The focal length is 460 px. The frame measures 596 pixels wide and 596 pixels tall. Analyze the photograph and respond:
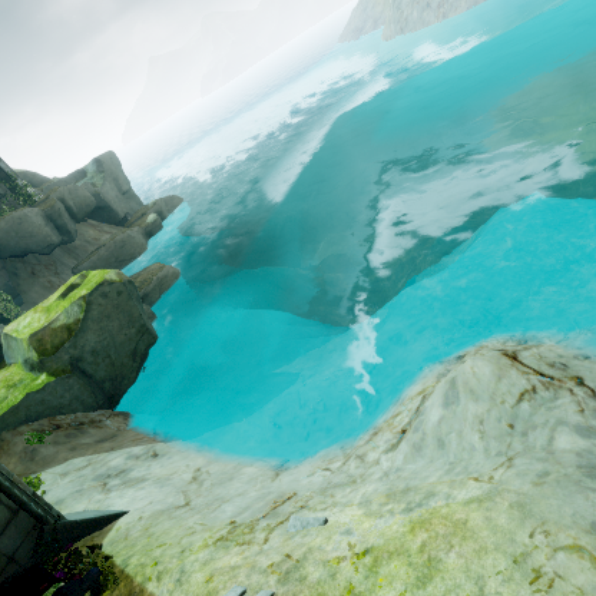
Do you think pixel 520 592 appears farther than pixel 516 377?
No

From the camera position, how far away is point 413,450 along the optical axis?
6.10 metres

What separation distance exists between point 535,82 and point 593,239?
22782 mm

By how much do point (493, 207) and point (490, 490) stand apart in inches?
850

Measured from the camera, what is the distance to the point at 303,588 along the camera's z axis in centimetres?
433

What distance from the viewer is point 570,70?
24.6 meters

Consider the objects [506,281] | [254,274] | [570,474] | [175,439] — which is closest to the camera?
[570,474]

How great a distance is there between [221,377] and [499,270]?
7356mm

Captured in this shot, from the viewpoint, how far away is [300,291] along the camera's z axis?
74.3 feet

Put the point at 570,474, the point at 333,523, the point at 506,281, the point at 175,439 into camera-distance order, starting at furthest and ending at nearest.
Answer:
the point at 175,439 → the point at 506,281 → the point at 333,523 → the point at 570,474

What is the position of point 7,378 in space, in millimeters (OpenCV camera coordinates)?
(-6914, 1879, 10770)

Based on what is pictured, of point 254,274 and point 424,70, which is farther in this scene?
point 424,70

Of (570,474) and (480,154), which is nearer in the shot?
(570,474)

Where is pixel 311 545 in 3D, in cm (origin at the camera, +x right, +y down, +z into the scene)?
(12, 246, 491)

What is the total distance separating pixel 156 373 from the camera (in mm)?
14299

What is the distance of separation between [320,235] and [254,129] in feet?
141

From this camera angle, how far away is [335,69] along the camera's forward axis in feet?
185

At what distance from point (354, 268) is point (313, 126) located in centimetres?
3340

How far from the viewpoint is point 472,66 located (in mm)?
29021

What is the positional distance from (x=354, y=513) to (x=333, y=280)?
18.8 meters

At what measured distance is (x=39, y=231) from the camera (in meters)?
22.4

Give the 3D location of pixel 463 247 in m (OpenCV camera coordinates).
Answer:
(4.65, -1.51, 13.18)

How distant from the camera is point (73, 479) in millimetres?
8590
